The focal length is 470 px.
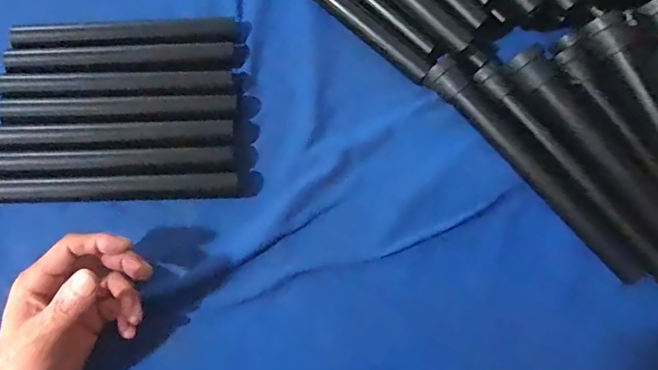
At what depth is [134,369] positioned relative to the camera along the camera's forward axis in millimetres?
376

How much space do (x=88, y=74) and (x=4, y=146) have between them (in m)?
0.10

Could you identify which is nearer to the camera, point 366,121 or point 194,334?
point 194,334

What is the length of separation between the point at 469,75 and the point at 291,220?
0.22m

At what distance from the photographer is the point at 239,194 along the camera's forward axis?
0.43 meters

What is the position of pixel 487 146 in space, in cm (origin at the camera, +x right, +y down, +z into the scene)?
(14.5, -3.8, 47.3)

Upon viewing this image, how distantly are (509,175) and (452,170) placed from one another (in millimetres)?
53

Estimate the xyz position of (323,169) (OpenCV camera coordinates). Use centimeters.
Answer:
(-0.8, -1.6, 44.4)

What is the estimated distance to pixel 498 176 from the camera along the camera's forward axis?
470 mm

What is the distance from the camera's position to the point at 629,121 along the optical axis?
46.0 centimetres

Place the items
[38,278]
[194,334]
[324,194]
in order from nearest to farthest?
[38,278]
[194,334]
[324,194]

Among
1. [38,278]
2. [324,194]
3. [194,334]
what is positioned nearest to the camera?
[38,278]

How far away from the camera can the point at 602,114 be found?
0.47 m

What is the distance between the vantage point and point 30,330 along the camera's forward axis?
0.29 metres

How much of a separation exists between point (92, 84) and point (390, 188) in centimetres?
30.3

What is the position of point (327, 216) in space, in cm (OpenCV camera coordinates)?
(-0.5, 2.8, 43.6)

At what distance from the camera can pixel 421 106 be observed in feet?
1.55

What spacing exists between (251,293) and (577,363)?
289mm

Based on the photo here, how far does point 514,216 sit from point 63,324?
39.1cm

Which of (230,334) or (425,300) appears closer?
(230,334)

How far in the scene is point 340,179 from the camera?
446 millimetres

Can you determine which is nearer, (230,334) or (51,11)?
(230,334)

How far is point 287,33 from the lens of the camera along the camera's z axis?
18.78 inches
